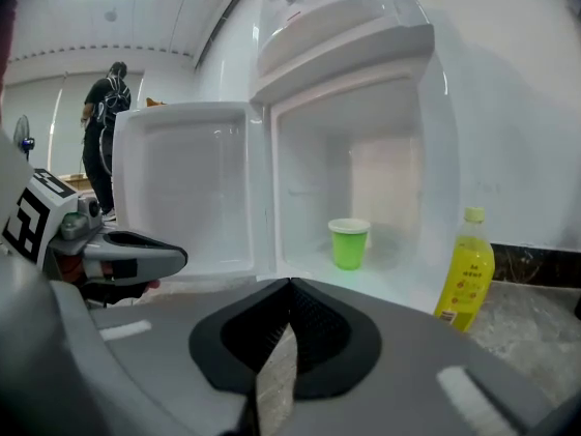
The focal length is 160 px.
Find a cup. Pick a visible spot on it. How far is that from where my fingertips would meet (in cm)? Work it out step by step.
Where the fingertips would meet: pixel (279, 274), depth ≈ 10.7 cm
Cup: pixel (349, 242), depth ≈ 24.0 cm
Forward = object depth - fingertip depth = 24.0 - 10.7 = 13.3 cm
Right of the fingertips ≈ 10.5 cm
Down from the fingertips ≈ 1.4 cm
Straight-line distance = √(forward² + right² + down²) = √(13.3² + 10.5² + 1.4²) = 17.0 cm
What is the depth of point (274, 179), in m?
0.29
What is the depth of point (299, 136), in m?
0.31
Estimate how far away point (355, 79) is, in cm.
17.1
